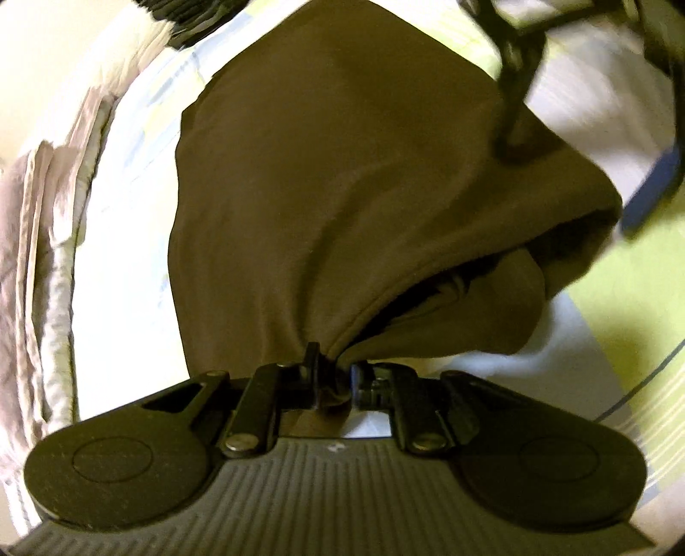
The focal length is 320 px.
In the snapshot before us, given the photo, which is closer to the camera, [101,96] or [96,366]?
[96,366]

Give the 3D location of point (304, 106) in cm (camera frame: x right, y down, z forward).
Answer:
(-3.2, -16.2, 26.2)

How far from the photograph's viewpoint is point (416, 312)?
0.164 m

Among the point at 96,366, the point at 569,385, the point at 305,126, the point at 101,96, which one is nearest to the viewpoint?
the point at 569,385

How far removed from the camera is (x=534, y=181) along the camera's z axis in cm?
15.3

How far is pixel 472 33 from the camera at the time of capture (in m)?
0.216

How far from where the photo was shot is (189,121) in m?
0.375

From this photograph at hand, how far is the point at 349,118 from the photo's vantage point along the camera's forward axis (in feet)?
0.761

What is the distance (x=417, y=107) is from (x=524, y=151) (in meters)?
0.089

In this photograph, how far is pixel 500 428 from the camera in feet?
0.202

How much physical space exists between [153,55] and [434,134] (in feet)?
4.108

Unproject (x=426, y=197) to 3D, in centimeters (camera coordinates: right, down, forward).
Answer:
(5.3, -4.9, 18.0)

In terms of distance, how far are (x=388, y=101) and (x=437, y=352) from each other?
0.192 metres

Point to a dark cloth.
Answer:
(179, 17)

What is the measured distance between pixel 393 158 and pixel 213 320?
0.183m

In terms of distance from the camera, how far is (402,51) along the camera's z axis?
0.229 m

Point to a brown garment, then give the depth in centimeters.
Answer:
(334,172), 22.6 centimeters

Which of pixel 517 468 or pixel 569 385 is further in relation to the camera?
pixel 569 385

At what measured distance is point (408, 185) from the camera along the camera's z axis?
192 mm
